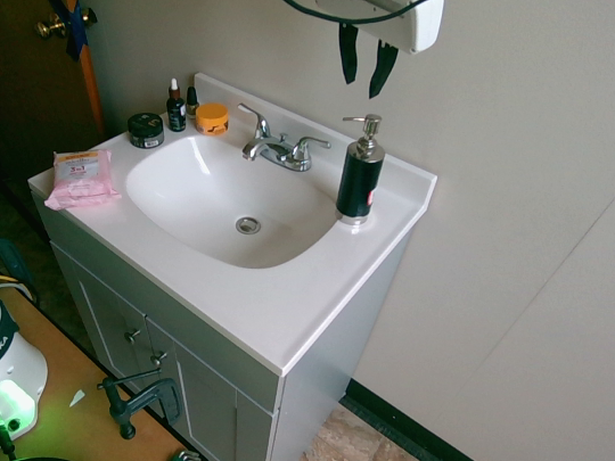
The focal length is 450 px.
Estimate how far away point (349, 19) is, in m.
0.622
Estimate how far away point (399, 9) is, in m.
0.539
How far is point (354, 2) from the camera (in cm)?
58.9
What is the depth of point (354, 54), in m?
0.667
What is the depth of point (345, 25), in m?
0.633
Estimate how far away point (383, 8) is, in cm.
55.5
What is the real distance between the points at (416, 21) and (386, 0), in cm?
5.6
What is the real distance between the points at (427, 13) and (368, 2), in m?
0.090
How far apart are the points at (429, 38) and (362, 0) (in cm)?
10.5
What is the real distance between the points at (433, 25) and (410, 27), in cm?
2.6
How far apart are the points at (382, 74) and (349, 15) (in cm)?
9.1
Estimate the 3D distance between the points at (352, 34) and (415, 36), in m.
0.131
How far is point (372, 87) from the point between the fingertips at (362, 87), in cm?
3.8
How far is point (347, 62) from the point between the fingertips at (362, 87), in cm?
4.4
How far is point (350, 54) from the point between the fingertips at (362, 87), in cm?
5.2
